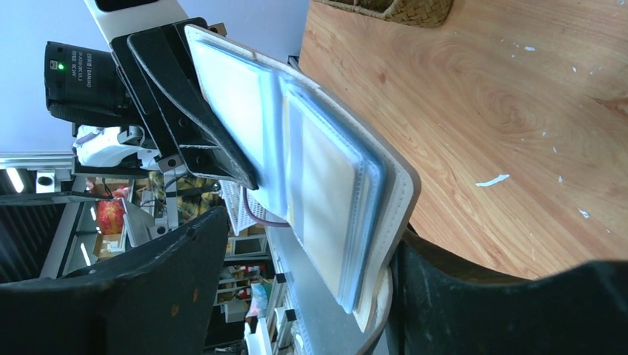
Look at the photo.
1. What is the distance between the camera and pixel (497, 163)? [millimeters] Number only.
266
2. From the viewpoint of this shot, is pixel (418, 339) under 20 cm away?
Yes
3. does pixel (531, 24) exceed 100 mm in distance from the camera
Yes
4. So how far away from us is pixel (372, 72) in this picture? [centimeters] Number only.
44.5
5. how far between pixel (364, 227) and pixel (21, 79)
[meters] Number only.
0.851
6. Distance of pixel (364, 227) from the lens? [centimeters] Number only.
9.6
